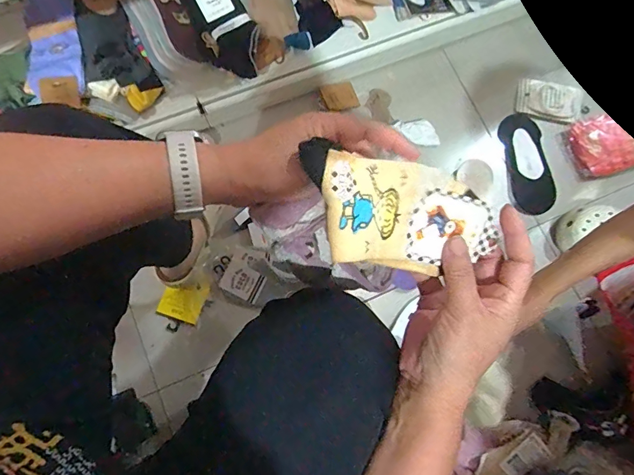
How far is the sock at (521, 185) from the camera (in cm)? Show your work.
Edge pixels: (513, 113), (540, 214)
Physical size ≈ 22.2 cm
Apparent size = sqrt((540 - 513)^2 + (214 - 113)^2) = 105 px
Focal length ≈ 420 px
Depth = focal length * physical size / apparent size = 420 * 22.2 / 105 = 88.8 cm
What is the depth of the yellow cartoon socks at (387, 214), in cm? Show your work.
Edge pixels: (302, 169), (496, 220)
Physical size ≈ 15.4 cm
Apparent size = sqrt((496 - 302)^2 + (220 - 169)^2) = 201 px
Depth = focal length * physical size / apparent size = 420 * 15.4 / 201 = 32.2 cm
